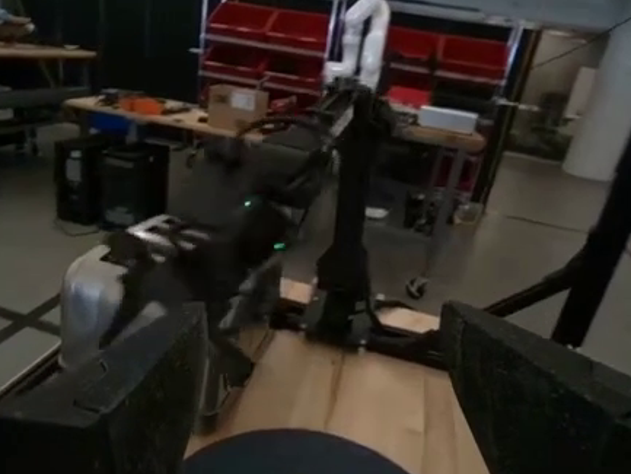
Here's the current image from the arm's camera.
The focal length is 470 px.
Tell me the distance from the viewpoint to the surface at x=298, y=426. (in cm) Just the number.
65.2
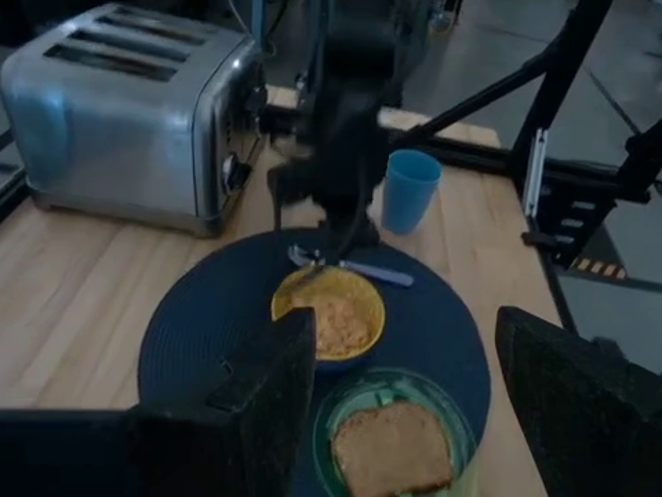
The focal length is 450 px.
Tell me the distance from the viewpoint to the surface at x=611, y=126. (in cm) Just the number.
334.5
